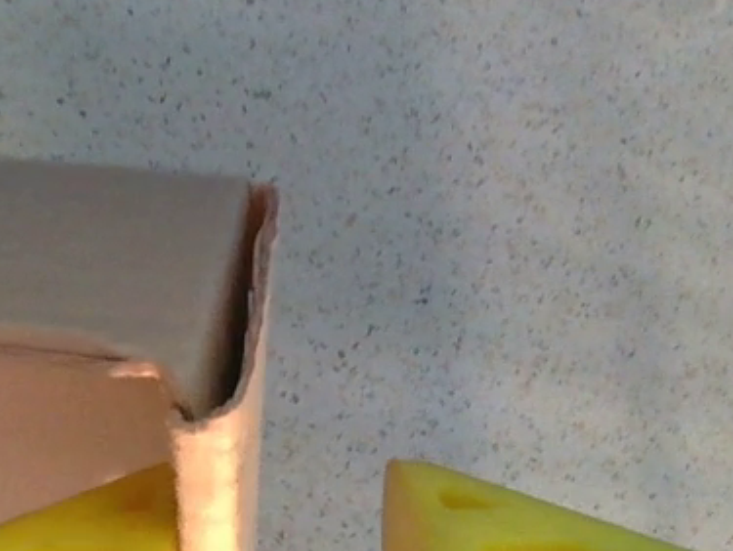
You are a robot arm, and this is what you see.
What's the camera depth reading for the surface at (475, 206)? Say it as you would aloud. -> Thirty-three centimetres.
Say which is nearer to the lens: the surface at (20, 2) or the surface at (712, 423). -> The surface at (20, 2).
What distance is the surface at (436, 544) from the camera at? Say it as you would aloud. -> Seven centimetres.
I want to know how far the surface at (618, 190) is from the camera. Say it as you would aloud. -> Thirty-eight centimetres.
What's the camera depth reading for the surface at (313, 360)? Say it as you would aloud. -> Twenty-eight centimetres.
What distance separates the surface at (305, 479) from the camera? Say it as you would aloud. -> Twenty-eight centimetres.
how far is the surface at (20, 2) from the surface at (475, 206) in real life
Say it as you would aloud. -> Twenty centimetres.
